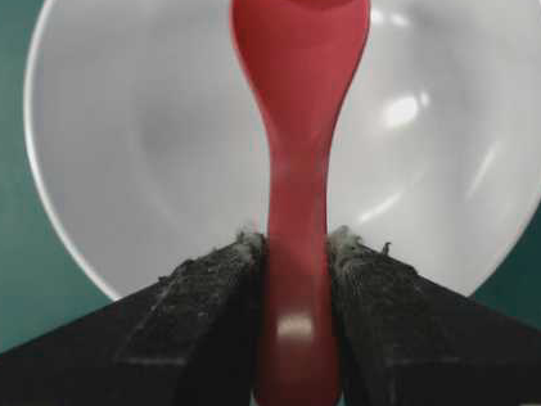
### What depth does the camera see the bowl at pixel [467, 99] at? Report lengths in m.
0.268 m.

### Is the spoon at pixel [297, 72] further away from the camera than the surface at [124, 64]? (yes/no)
No.

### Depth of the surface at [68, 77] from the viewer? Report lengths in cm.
25.4 cm.

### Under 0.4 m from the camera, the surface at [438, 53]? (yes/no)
Yes.

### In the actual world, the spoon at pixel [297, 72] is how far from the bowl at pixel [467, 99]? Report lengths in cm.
11.2 cm.

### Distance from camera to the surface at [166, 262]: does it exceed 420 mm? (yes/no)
No.

